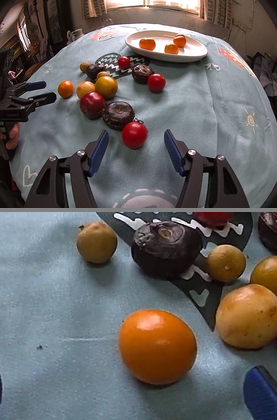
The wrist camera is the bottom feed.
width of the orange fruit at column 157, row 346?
37mm
